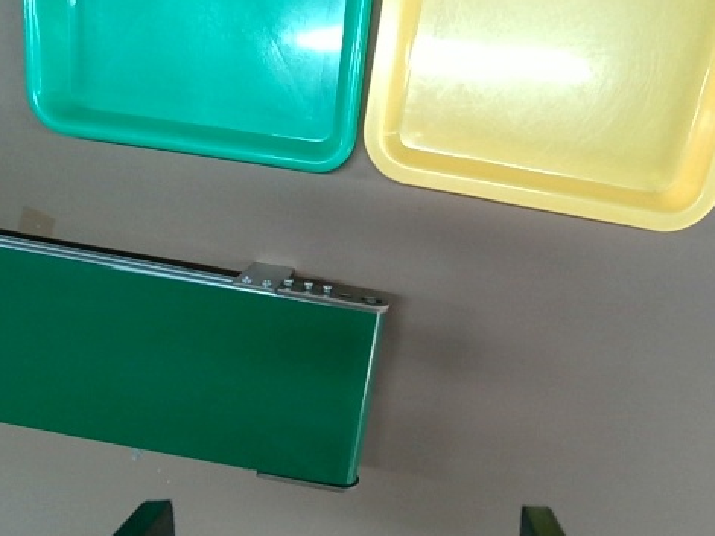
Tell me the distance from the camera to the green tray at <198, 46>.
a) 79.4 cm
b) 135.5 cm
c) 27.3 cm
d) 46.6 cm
d
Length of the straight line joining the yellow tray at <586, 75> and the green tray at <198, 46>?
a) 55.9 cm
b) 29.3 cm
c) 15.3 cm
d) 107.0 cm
b
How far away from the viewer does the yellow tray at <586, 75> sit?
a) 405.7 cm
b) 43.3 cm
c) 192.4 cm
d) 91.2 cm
b
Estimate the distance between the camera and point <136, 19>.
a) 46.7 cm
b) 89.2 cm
a
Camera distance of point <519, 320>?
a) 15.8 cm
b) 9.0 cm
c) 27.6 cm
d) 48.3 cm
d
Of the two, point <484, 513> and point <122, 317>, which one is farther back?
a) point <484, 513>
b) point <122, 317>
a
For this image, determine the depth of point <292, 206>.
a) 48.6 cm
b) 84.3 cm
a
